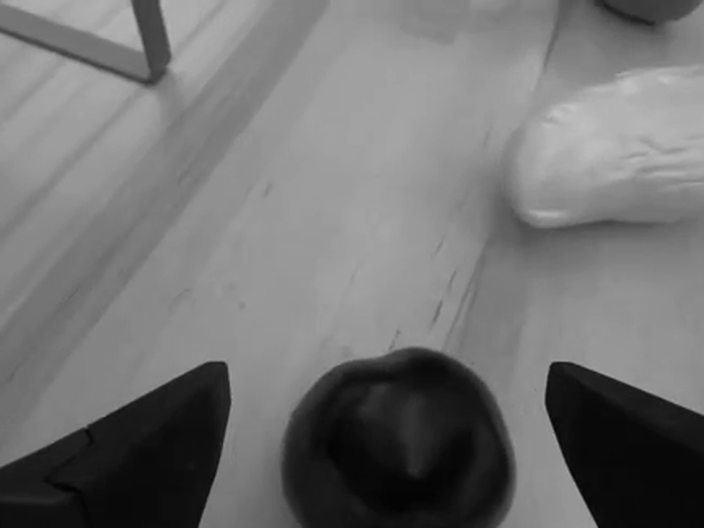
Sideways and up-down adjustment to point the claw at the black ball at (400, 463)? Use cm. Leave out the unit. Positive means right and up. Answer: 0.2, -1.8
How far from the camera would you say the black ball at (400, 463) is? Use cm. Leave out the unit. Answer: 11.6
